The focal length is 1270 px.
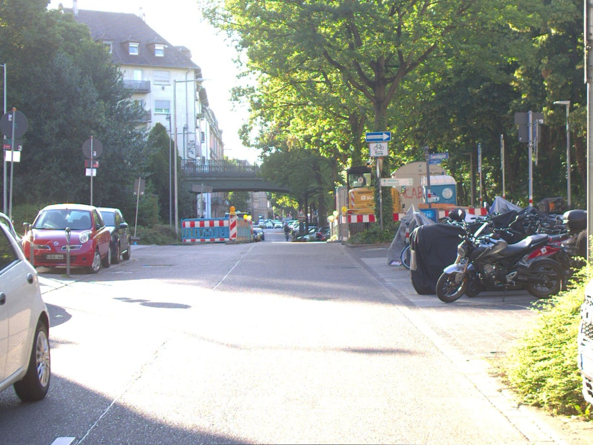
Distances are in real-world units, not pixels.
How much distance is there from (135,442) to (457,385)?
347 centimetres

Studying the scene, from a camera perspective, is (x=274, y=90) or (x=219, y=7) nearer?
(x=219, y=7)

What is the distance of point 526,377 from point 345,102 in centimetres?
4270

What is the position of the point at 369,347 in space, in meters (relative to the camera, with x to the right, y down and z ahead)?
(0.76, 1.29, 13.24)

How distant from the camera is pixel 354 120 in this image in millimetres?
58531

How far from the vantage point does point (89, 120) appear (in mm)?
56756

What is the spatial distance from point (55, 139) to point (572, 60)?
23.5 metres

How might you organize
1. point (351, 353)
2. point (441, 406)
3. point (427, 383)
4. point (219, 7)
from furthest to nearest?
1. point (219, 7)
2. point (351, 353)
3. point (427, 383)
4. point (441, 406)

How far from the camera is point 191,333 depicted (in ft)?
47.3

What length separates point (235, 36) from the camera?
3832cm

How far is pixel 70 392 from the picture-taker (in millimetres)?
10018

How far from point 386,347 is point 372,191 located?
109ft

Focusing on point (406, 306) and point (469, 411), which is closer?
point (469, 411)

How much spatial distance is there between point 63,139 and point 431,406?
47.6 metres

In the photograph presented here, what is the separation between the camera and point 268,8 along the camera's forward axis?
128 feet

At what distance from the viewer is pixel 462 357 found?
1240 cm

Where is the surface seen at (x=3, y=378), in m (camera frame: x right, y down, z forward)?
(-1.91, 1.01, 8.30)

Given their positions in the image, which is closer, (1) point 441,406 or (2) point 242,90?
(1) point 441,406

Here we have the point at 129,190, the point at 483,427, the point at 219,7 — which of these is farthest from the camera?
the point at 129,190

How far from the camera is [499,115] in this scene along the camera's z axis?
60946mm

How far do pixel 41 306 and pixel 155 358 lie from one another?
9.19 ft

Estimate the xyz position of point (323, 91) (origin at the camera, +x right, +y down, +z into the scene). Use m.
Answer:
(1.06, -5.15, 50.34)

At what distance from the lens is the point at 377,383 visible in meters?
10.8
